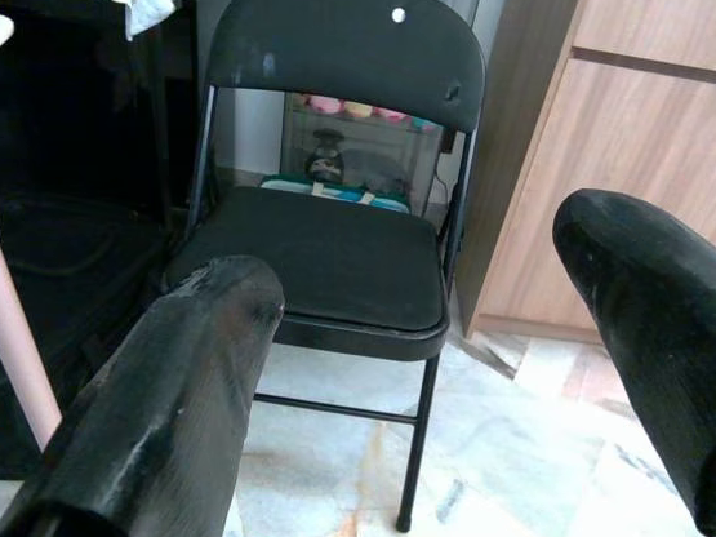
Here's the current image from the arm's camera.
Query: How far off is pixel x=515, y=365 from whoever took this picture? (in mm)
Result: approximately 1177 millimetres
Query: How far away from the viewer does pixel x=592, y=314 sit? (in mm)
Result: approximately 93 millimetres
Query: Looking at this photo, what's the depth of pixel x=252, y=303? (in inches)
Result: approximately 3.5 inches
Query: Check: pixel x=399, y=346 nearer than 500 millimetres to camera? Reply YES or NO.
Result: NO
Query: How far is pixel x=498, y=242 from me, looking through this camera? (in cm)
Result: approximately 107.8 centimetres
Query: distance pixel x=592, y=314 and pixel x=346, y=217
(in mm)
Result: approximately 770 millimetres
